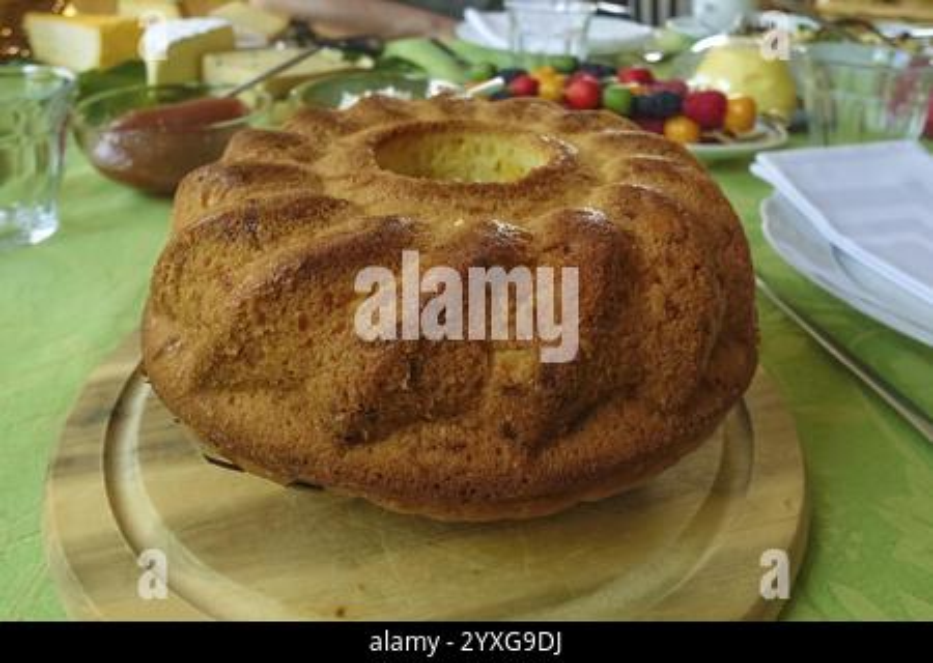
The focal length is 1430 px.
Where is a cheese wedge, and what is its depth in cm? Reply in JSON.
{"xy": [268, 61], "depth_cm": 111.9}
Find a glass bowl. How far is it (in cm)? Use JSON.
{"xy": [156, 143], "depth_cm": 88.6}
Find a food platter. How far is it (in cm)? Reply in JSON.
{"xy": [407, 556], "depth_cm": 61.5}
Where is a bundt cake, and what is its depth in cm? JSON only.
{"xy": [450, 394], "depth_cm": 59.8}
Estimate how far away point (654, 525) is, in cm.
62.6
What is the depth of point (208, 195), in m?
0.658
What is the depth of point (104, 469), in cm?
64.5
